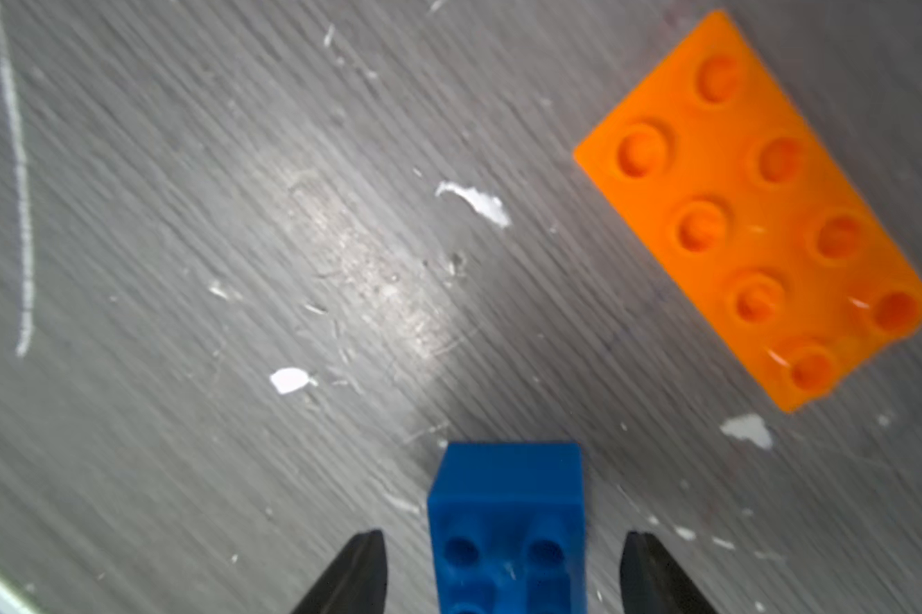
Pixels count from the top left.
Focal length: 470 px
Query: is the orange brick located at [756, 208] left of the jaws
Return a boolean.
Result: false
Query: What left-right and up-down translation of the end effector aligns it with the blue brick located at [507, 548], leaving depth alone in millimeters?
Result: left: 3 and up: 5
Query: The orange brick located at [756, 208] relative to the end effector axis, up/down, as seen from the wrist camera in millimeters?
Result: up: 64
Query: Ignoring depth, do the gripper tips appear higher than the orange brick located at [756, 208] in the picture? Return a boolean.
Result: false
